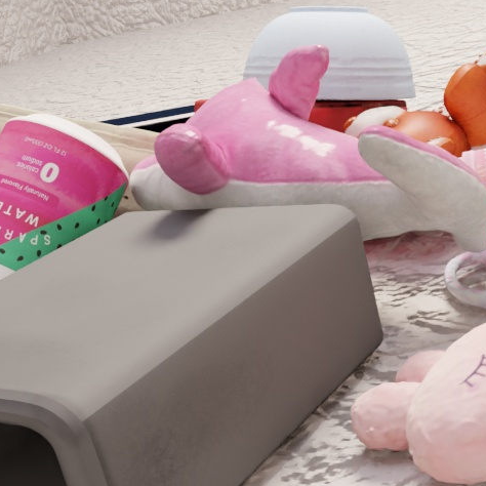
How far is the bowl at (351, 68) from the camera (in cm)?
79.8
